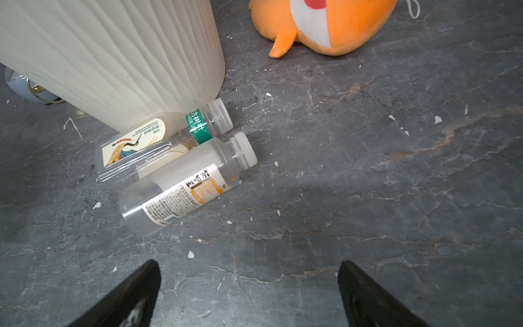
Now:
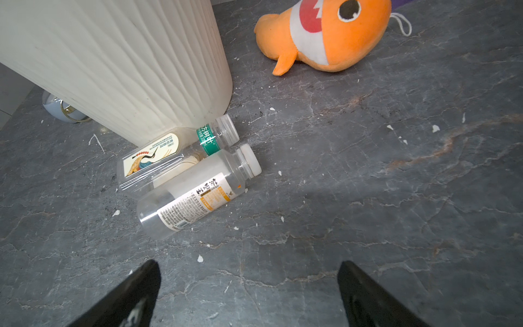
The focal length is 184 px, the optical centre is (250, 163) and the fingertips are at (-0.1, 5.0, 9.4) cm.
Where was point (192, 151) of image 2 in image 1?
[181, 139]
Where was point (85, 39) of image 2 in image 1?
out of view
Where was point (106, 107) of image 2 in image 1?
[79, 86]
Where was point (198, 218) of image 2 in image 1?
[188, 212]
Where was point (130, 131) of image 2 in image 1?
[109, 115]
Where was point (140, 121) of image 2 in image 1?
[120, 103]
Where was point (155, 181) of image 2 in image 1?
[140, 172]
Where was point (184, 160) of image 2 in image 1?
[172, 148]
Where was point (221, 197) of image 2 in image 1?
[214, 189]
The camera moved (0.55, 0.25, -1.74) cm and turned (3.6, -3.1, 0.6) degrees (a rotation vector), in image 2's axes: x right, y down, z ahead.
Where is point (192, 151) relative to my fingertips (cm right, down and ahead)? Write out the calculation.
Same point in image 1: (181, 139)
Lens distortion: small
With the camera's turn undone = (181, 139) rotated by (-3.6, 3.1, -0.6) degrees = (192, 152)
Disparity in y = 152 − 151 = 1 px, too small to triangulate
Depth by eye ≈ 23.8 cm
Right of the camera ≈ -7.4 cm
Down from the camera ≈ -1.4 cm
From the fingertips = (right, down, depth) − fingertips = (-7.4, -1.4, 23.8) − (-0.1, 5.0, 9.4) = (-7.3, -6.4, 14.4) cm
Is that point where the fingertips would close? no
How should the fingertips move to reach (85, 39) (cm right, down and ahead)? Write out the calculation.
Same point in image 1: out of view, so can't triangulate
Depth by eye ≈ 14.7 cm
Right of the camera ≈ -13.2 cm
Down from the camera ≈ -9.4 cm
From the fingertips = (right, down, depth) − fingertips = (-13.2, -9.4, 14.7) − (-0.1, 5.0, 9.4) = (-13.1, -14.4, 5.3) cm
Is that point where the fingertips would close? no
